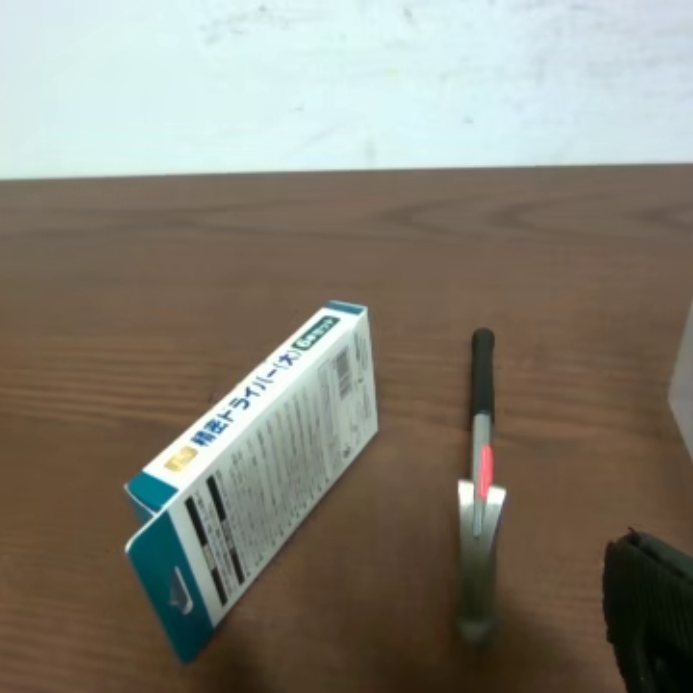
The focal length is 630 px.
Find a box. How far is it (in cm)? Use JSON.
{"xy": [226, 491], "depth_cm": 23.0}
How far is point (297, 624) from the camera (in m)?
0.251
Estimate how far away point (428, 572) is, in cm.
26.4
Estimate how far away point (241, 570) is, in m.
0.254
